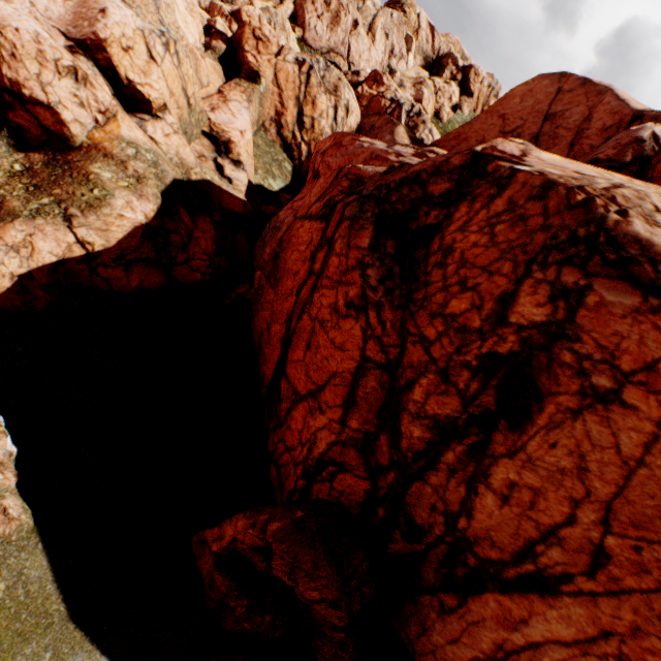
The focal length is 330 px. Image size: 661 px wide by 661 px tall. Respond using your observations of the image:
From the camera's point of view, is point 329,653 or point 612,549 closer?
point 612,549

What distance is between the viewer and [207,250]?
51.3 ft

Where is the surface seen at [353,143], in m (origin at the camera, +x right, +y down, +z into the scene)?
(0.98, -7.90, 13.92)

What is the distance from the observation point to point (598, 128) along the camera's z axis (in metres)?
23.6

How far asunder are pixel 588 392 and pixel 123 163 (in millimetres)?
17608

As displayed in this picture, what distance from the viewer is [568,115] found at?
26.7 m

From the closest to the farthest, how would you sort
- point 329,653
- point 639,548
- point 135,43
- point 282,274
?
1. point 639,548
2. point 329,653
3. point 282,274
4. point 135,43

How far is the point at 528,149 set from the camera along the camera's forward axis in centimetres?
999

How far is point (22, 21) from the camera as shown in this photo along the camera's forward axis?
11570 millimetres

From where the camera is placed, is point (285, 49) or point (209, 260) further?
point (285, 49)

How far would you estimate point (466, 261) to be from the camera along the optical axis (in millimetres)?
8102

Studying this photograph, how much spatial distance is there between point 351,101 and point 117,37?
22.0m

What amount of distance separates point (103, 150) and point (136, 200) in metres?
2.41

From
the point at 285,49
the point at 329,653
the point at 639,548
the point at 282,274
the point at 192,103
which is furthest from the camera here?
the point at 285,49

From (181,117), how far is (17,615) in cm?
2076

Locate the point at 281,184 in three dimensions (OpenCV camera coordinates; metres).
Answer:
(-3.79, -11.30, 25.56)

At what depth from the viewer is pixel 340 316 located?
31.3ft

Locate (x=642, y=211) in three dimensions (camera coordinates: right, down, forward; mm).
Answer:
(6743, -2574, 7133)

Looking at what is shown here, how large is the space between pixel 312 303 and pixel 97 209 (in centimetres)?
931

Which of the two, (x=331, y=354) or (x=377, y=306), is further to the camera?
(x=331, y=354)

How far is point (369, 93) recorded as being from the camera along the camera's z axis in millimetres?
35062

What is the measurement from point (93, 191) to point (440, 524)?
16.5 meters

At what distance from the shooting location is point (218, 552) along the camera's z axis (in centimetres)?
830
